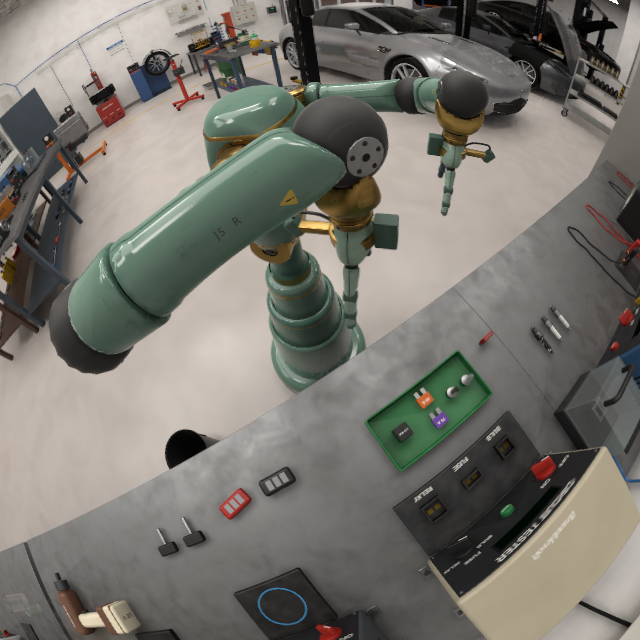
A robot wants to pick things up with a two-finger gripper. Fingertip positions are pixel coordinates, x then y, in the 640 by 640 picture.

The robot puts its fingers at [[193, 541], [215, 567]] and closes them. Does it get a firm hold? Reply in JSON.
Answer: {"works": false, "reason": "finger_hits_object"}

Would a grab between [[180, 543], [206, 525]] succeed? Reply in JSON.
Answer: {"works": true}

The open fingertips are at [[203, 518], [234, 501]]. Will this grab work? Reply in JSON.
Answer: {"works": false, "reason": "finger_hits_object"}

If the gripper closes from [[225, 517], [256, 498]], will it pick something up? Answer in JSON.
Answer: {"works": true}

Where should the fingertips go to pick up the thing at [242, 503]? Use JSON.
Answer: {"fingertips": [[226, 492], [246, 514]]}

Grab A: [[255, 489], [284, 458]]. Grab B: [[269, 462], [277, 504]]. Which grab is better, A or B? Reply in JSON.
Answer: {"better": "B", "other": "slips"}

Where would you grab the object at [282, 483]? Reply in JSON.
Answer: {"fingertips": [[268, 468], [284, 495]]}

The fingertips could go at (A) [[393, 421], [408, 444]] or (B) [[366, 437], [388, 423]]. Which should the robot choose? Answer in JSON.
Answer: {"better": "A", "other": "slips"}

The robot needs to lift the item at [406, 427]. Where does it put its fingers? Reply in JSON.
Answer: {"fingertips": [[389, 440], [411, 425]]}

